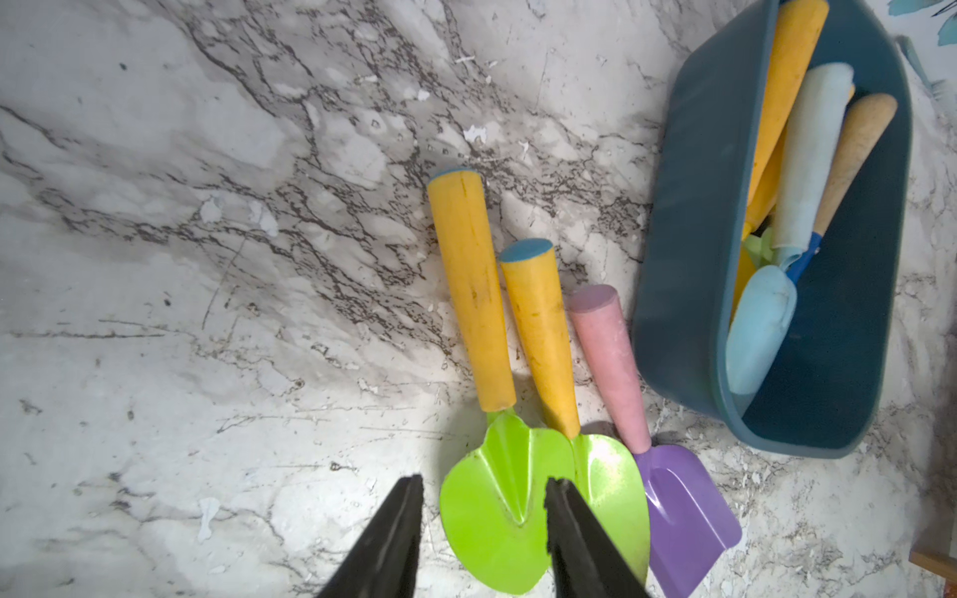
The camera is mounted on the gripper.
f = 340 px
For a two-finger grasp, how wide is the wooden handle at (456,196) in inches?
0.9
Of the wooden handle at (456,196) and the shovel at (696,530), which one is farther from the camera?
shovel
The wooden handle at (456,196) is how far from the dark teal storage box at (809,416) in inches?
10.5
